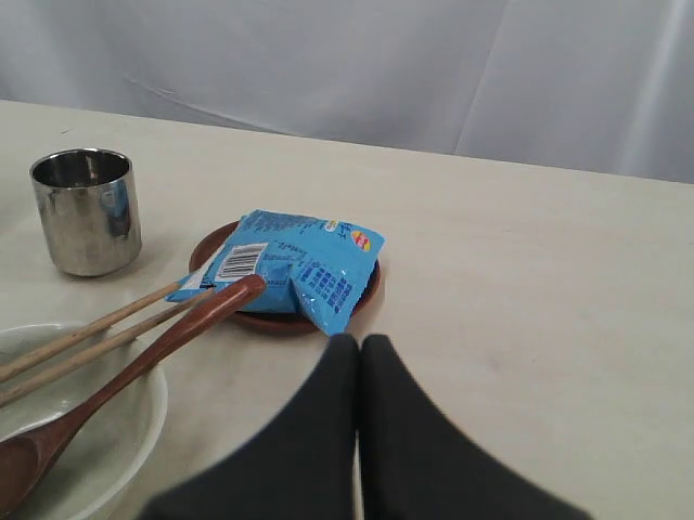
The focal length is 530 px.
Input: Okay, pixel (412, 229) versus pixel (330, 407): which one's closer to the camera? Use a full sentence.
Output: In the depth comparison of pixel (412, 229) and pixel (330, 407), the closer one is pixel (330, 407).
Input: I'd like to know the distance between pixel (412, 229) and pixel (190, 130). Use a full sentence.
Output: The distance of pixel (412, 229) from pixel (190, 130) is about 12.8 inches.
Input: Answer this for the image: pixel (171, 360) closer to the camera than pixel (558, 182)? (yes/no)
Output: Yes.
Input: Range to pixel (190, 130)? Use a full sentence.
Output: The range from the camera to pixel (190, 130) is 26.1 inches.
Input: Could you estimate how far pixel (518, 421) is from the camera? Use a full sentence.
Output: Pixel (518, 421) has a depth from the camera of 12.9 inches.
